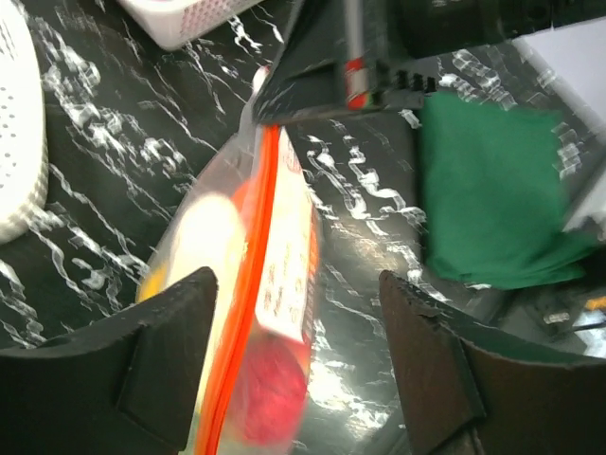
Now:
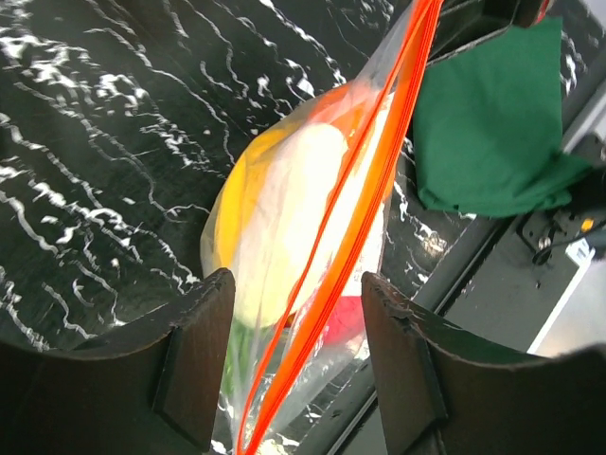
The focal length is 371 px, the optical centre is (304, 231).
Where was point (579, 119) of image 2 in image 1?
[575, 203]
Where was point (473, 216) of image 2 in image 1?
[486, 287]
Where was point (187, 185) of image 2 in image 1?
hidden
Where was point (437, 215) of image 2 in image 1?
[448, 284]
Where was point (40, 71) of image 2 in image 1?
[98, 135]
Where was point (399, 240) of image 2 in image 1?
hidden
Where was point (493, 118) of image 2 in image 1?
[497, 197]
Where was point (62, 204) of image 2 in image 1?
[98, 250]
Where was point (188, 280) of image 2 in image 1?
hidden
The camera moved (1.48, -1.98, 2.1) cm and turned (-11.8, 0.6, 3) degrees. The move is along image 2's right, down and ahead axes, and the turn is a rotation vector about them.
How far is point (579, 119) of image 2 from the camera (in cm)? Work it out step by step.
Match in image 1: (575, 203)
Lens distortion: small
With the camera's turn undone = (575, 203) rotated by (11.8, -0.6, -3) degrees = (576, 110)
Shift in y = 110 − 119 = -9 px, too small to triangulate
Depth ≈ 51.8 cm
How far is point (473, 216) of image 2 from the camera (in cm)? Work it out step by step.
Match in image 1: (486, 287)
Lens distortion: small
With the camera's turn undone = (486, 287) rotated by (11.8, -0.6, -3) degrees = (481, 201)
Shift in y = 201 − 216 = -15 px
Pixels from centre = 201 − 231 = -30 px
Depth = (focal length × move down − pixels from centre × move ahead) ÷ shift = (371 × (-1.98) − (-30) × 2.1) ÷ (-15) = (-734.58 − (-63)) ÷ (-15) = -671.58 ÷ (-15) = 44.8 cm
